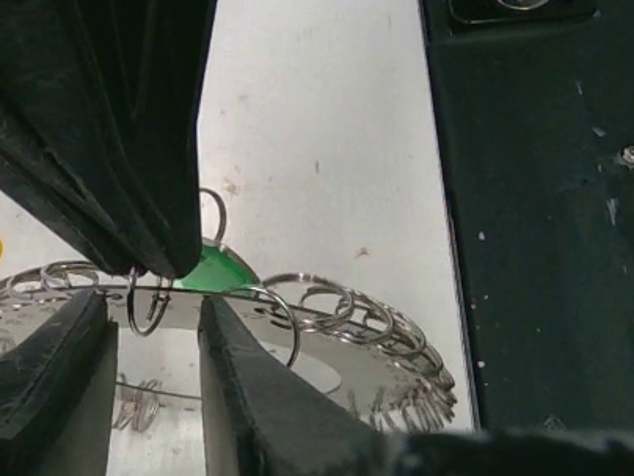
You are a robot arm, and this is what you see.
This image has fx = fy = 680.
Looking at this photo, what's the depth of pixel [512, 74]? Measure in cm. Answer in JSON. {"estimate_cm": 35.7}
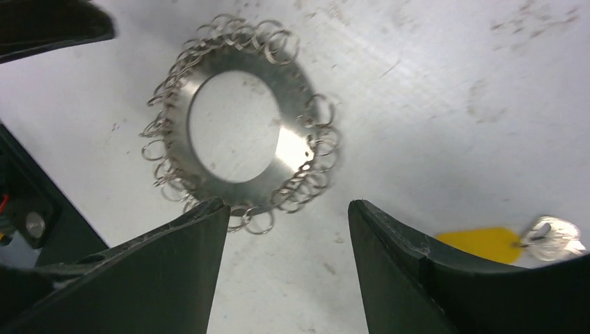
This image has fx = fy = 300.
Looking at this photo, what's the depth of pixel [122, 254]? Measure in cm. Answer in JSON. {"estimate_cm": 7.8}
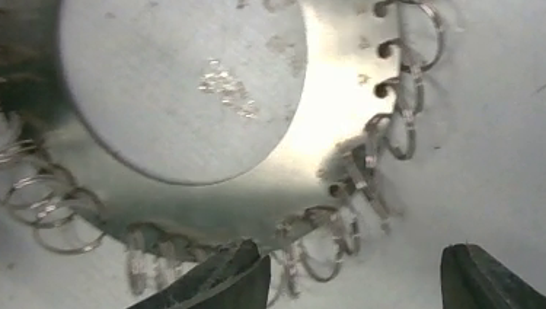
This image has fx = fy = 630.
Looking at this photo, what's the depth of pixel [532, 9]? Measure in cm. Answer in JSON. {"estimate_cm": 16.6}
